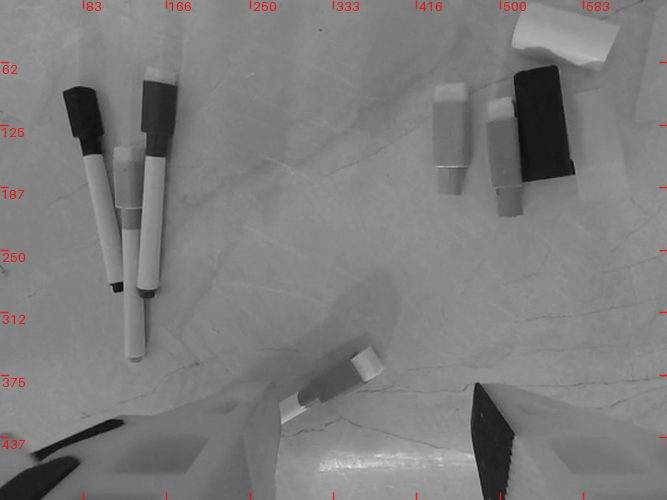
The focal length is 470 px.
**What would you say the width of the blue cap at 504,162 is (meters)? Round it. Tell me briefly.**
Best guess: 0.01 m.

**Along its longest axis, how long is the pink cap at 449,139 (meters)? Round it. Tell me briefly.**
0.04 m.

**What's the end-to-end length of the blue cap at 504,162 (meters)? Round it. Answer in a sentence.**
I'd put the blue cap at 504,162 at 0.04 m.

